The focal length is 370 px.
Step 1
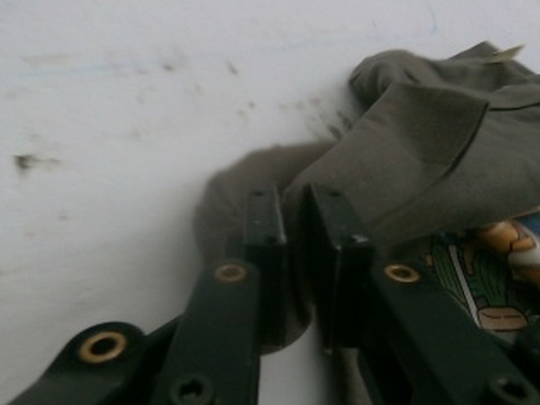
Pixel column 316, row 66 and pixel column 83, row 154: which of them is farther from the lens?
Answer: pixel column 316, row 66
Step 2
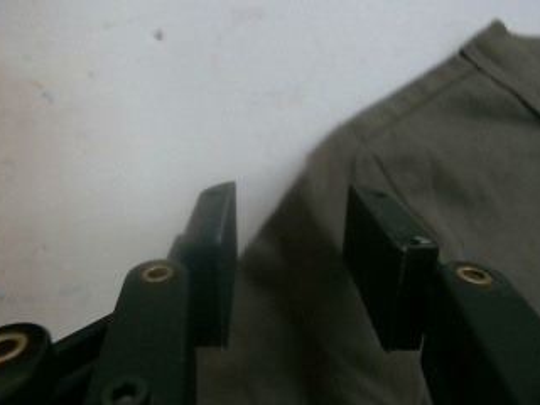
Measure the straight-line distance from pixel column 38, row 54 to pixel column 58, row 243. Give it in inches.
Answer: 4.0 inches
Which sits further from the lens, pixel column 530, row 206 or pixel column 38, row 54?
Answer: pixel column 38, row 54
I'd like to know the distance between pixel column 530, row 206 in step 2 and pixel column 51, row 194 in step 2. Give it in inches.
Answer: 7.3 inches
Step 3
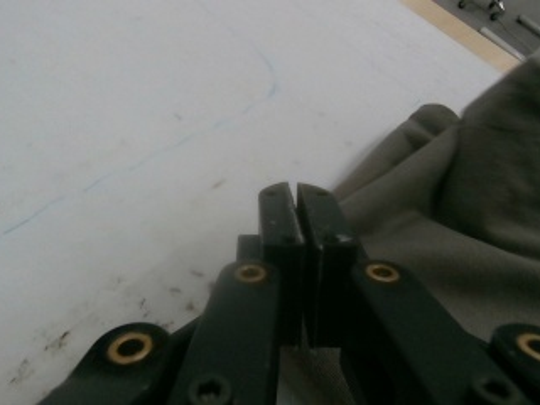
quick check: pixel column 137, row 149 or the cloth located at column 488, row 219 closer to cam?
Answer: pixel column 137, row 149
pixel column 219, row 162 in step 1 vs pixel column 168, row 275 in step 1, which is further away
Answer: pixel column 219, row 162 in step 1
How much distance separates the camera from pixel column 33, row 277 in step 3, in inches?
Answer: 4.1 inches
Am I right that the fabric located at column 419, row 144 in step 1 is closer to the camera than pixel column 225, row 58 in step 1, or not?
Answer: yep
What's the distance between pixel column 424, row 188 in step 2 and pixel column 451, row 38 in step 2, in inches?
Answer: 3.3 inches
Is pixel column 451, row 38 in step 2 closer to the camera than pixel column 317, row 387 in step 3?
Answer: nope
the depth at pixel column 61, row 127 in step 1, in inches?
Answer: 5.3 inches
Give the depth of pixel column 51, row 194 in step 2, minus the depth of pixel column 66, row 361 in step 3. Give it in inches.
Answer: 1.8 inches
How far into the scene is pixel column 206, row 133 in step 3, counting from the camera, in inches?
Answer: 6.3 inches
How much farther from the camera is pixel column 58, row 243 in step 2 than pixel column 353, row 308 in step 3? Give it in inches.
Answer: 2.4 inches
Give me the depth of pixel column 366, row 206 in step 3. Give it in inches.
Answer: 6.0 inches
